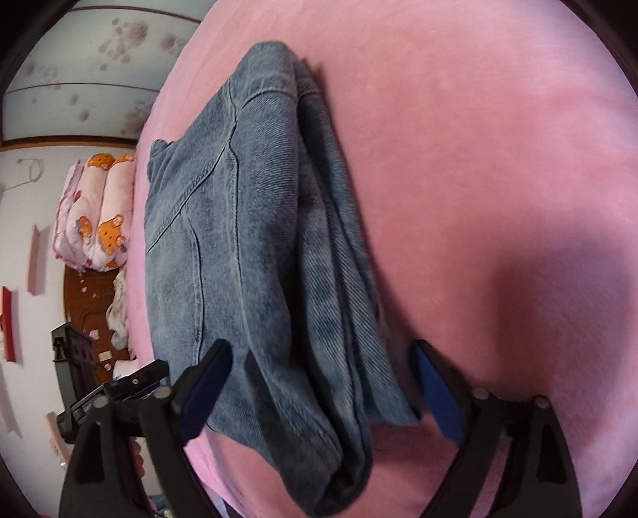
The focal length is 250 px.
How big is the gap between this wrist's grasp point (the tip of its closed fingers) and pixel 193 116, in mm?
281

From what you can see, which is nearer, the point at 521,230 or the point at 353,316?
the point at 521,230

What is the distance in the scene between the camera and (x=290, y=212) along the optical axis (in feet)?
0.275

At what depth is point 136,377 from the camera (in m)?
0.201

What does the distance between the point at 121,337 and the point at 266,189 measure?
4.956ft

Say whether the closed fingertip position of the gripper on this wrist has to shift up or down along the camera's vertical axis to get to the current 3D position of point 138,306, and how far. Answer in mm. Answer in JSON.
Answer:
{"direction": "down", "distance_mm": 66}

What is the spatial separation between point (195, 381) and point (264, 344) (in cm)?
2.9

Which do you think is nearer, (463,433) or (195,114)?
(463,433)

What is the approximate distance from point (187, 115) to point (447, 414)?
0.378m

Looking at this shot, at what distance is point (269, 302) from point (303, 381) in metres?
0.033

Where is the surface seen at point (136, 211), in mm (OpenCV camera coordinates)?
(-705, -236, 721)

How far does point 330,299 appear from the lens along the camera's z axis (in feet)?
0.275

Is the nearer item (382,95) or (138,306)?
(382,95)

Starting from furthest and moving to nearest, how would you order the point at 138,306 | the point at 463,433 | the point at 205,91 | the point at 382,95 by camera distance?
the point at 138,306 > the point at 205,91 > the point at 382,95 > the point at 463,433

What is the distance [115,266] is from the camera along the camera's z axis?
111.7 centimetres

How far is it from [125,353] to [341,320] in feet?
5.244

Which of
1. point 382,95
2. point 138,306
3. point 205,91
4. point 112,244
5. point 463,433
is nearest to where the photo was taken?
point 463,433

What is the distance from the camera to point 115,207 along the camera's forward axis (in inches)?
34.51

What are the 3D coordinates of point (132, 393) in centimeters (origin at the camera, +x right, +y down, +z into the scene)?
(-20.6, 13.2, 18.3)

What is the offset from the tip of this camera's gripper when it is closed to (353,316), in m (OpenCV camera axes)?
(0.011, -0.021, -0.045)

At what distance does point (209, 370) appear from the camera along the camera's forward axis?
0.268 ft

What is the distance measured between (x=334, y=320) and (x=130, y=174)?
151.0 cm

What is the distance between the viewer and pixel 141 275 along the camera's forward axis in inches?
19.64

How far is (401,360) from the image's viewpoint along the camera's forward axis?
83 mm

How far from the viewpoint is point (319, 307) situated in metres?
0.084

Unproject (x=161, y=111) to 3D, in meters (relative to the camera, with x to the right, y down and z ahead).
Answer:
(-0.519, -0.531, 0.540)

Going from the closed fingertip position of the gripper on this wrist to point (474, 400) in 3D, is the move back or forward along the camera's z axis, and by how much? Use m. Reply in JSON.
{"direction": "back", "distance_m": 0.072}
